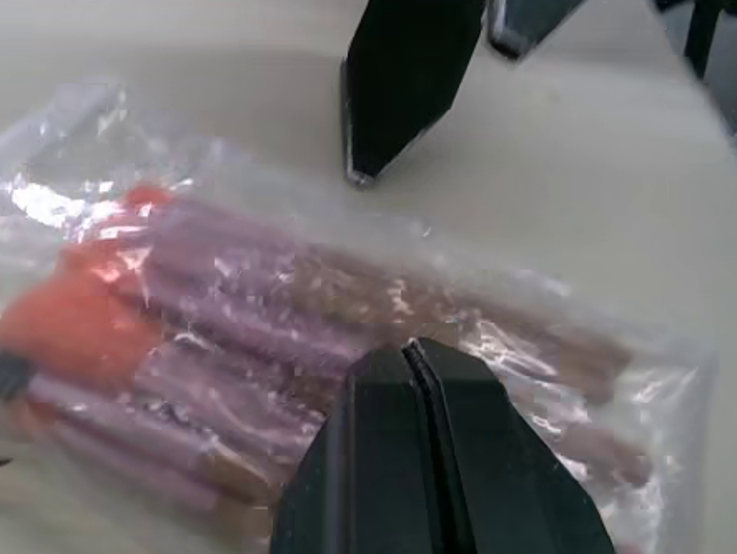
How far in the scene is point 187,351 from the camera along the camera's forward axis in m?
0.103

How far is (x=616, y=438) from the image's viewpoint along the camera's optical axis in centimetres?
10.9

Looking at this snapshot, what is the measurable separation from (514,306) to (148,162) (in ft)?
0.267

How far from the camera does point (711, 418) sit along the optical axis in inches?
4.75

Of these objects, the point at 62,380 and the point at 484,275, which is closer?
the point at 62,380

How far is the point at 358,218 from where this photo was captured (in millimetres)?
146

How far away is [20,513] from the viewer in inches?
3.49

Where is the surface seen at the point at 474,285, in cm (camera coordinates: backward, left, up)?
(-12.9, -2.1, -0.2)

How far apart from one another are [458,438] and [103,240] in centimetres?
8.1

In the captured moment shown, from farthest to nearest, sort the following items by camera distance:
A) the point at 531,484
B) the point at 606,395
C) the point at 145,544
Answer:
the point at 606,395
the point at 145,544
the point at 531,484

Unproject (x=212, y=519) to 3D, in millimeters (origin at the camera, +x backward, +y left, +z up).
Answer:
(-87, 21, -33)

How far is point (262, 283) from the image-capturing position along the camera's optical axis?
4.53 inches

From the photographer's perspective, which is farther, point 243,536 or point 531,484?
point 243,536

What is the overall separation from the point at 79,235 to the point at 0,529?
5.3 centimetres

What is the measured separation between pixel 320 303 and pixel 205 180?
0.043 m

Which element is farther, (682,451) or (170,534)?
(682,451)

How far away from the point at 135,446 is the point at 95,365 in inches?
0.64

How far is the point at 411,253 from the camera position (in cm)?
13.9

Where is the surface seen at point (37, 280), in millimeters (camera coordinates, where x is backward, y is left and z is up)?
(-113, 59, -1)

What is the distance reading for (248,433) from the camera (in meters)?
0.095

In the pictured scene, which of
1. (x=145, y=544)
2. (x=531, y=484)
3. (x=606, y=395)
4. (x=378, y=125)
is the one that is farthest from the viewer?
(x=378, y=125)

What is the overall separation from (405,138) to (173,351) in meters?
0.078

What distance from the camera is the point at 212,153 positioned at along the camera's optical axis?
14.6 cm
